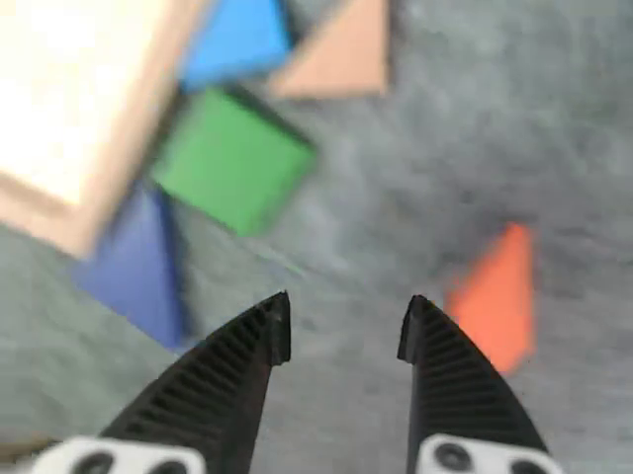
If this image were shown on a transparent display and viewed from its front, is the orange triangle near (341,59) to the left or right of the green square?
a: left
b: right
Answer: b
If the aim is to nudge the green square so it ends up nearer the orange triangle, should the gripper contact the green square on its left or right side from the camera's perspective?
a: left
b: right
Answer: a
If the robot must leave behind whichever item appears nearer the bottom of the photo, which of the orange triangle or the green square does it take?
a: the green square
b: the orange triangle
Answer: b
Turn the image upside down: which of the orange triangle or the green square would now appear higher?
a: the orange triangle
b: the green square
Answer: b
